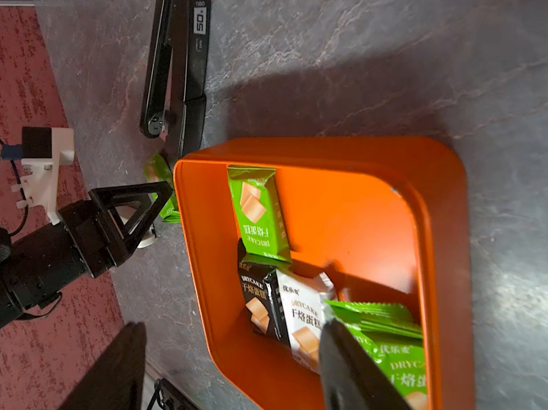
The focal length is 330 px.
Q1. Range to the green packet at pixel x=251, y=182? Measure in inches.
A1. 10.2 inches.

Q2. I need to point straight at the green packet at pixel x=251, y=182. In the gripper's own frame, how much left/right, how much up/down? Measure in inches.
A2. The gripper should go 0.7 inches right and 1.8 inches down.

